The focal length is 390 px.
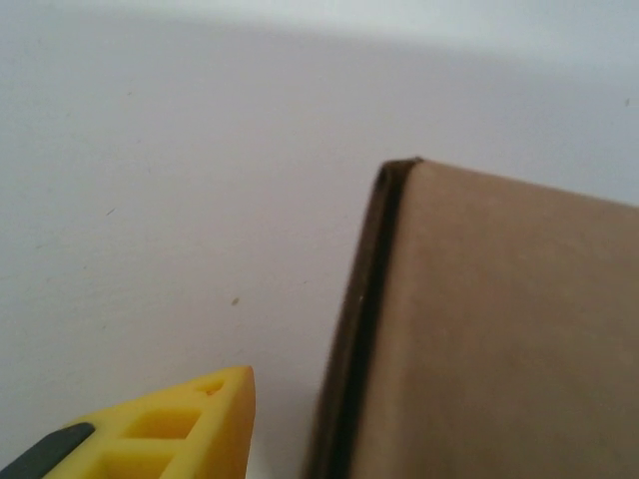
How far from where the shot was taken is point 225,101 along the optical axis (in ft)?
0.391

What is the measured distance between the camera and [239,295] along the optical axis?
0.114 meters

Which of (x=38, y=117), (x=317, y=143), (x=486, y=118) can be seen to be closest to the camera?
(x=38, y=117)

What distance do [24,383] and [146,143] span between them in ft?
0.214

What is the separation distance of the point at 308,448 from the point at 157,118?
0.106 m

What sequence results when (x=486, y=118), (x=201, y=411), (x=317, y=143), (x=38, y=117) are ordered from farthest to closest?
(x=486, y=118), (x=317, y=143), (x=38, y=117), (x=201, y=411)

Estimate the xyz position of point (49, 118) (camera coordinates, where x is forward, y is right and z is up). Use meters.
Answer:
(0.097, -0.067, 0.030)

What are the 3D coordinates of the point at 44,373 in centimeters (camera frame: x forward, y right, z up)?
(9.0, -6.3, -3.1)

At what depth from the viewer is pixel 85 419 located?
6.7cm

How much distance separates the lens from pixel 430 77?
0.536 feet

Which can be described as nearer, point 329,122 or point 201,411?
point 201,411

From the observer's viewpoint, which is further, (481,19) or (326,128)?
(481,19)

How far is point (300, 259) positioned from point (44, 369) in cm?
7.2

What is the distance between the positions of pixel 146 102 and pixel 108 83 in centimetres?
1.0

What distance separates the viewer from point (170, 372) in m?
0.103

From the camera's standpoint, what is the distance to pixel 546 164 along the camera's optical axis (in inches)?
7.67

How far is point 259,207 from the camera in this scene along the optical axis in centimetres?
12.0

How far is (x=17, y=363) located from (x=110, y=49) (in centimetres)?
8.3

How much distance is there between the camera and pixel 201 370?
0.349ft

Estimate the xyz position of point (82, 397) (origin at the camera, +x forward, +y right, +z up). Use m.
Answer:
(0.093, -0.056, -0.038)

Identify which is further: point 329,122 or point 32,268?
point 329,122

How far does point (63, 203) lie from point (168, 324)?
0.040 meters

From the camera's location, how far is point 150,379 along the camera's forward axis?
100 mm
